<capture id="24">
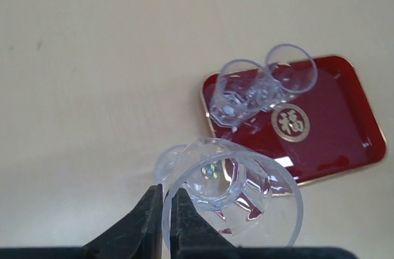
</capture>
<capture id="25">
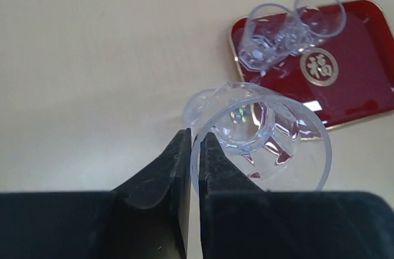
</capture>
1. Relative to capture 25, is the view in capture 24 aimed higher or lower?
higher
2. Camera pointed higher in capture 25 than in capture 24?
no
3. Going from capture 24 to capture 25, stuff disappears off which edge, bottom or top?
top
